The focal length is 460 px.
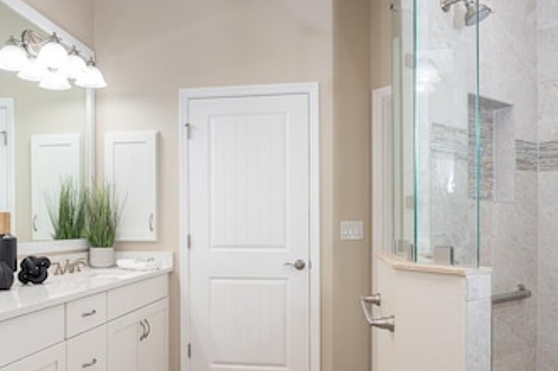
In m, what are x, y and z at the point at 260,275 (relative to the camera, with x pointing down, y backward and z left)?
(0.60, -2.97, 0.13)

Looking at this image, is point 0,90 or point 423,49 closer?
point 423,49

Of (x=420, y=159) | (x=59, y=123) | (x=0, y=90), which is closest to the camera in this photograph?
(x=420, y=159)

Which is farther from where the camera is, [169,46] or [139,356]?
[169,46]

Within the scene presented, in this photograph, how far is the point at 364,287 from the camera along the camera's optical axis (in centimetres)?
309

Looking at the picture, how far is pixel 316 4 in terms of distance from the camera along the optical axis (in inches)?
122

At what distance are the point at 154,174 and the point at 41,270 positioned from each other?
1.11 metres

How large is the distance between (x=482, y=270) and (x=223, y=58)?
235 centimetres

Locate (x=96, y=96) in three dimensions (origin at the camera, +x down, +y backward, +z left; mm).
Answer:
(-605, -3165, 1275)

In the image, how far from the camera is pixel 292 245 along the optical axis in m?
2.97

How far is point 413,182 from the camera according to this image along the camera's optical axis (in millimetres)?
1441

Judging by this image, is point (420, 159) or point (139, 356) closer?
point (420, 159)

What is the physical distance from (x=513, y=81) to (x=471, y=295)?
1504 mm

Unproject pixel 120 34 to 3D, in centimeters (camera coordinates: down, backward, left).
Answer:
(-103, -321, 111)

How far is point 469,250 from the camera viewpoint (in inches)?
50.5

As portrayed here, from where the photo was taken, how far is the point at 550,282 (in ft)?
7.70

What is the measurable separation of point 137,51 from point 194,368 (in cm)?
220

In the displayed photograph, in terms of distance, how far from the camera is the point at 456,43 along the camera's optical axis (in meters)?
1.43

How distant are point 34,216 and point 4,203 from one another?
0.87ft

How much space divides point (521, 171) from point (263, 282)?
1.61 meters

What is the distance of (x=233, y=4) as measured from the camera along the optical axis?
3.16 meters

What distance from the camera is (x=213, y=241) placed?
9.90ft

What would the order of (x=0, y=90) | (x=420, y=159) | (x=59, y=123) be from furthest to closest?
1. (x=59, y=123)
2. (x=0, y=90)
3. (x=420, y=159)
